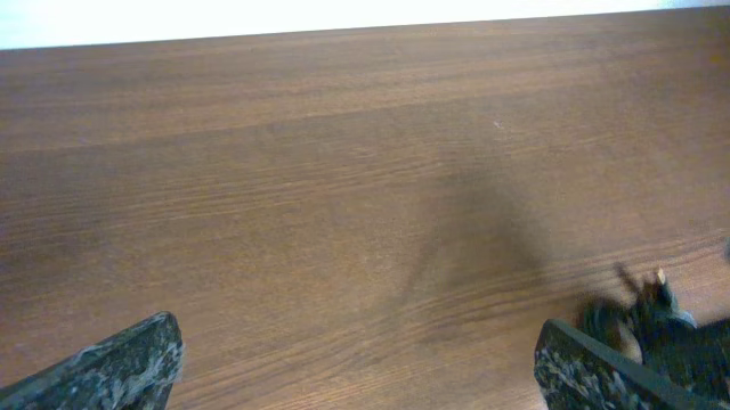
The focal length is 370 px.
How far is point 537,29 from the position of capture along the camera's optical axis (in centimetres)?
58.5

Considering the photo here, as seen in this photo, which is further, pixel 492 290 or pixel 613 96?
pixel 613 96

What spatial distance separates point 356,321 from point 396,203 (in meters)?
0.132

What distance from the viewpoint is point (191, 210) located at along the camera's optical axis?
14.23 inches

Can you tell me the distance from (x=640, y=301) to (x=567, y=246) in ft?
0.286

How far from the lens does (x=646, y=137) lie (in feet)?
1.669

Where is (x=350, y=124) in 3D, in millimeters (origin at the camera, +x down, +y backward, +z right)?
(-96, -440, -18)

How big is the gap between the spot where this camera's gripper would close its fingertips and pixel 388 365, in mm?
253

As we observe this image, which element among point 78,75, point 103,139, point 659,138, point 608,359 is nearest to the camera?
point 608,359

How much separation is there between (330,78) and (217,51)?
14.4cm

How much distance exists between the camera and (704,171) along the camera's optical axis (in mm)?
495

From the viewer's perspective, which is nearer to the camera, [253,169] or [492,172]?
[253,169]

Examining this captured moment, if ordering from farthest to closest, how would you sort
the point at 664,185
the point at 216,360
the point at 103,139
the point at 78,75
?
1. the point at 664,185
2. the point at 78,75
3. the point at 103,139
4. the point at 216,360

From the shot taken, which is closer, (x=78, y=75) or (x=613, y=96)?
(x=78, y=75)

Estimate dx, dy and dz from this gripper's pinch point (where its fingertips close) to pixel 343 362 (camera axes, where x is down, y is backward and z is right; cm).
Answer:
(10.2, -22.4, -1.8)

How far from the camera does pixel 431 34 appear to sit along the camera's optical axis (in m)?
0.538

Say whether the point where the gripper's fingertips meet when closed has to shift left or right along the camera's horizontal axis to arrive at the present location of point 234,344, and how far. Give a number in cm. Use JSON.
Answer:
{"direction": "left", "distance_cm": 11.0}

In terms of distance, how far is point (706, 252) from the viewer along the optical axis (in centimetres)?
43.3

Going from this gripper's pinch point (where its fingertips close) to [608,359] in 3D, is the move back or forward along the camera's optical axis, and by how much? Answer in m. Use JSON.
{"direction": "back", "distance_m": 0.023}

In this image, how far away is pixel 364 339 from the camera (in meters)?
0.330

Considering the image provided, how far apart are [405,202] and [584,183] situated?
23.3 centimetres

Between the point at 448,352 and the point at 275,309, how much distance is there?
162 millimetres

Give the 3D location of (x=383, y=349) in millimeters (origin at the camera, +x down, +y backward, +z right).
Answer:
(128, -329, 16)

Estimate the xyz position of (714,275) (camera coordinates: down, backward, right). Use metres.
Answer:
(0.079, -0.420, 0.399)

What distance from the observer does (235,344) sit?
12.32 inches

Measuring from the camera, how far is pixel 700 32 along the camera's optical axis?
0.654 metres

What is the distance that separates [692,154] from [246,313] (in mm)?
610
